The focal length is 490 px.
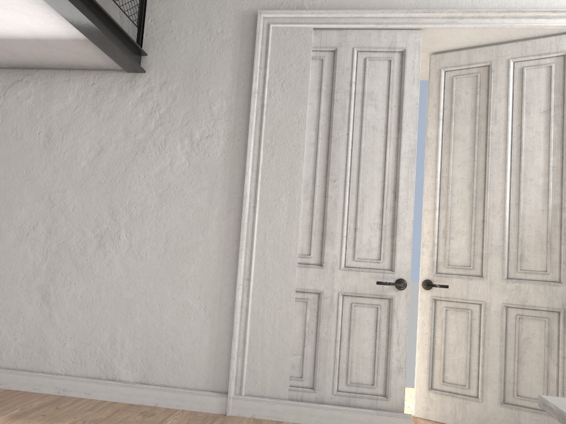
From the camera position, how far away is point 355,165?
11.5ft

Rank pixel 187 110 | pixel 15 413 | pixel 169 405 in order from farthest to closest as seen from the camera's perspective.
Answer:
pixel 187 110, pixel 169 405, pixel 15 413

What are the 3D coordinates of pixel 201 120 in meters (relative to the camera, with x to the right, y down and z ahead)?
(-0.61, -0.72, 3.66)

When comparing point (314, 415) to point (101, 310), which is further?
point (101, 310)

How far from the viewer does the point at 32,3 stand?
281 centimetres

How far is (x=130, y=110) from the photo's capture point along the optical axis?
12.3 ft

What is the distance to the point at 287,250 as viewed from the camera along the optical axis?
3479 millimetres

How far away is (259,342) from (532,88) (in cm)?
266

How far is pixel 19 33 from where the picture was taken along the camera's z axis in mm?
3234

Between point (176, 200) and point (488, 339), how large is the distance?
2.45 m

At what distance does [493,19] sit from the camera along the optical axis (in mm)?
3438

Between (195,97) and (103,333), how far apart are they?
1.88m

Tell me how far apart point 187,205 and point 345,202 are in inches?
45.7

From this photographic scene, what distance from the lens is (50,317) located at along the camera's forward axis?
3673mm

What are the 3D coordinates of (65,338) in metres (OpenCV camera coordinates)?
(-1.61, 0.91, 3.64)

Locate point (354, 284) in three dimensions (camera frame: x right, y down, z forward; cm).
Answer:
(50, 48, 341)

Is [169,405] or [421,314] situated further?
[421,314]

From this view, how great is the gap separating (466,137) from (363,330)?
1652 millimetres

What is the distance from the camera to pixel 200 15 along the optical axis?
3748mm

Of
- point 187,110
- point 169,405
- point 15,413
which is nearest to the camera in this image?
point 15,413

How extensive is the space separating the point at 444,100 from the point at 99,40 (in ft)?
8.35

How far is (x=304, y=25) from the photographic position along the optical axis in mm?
3614
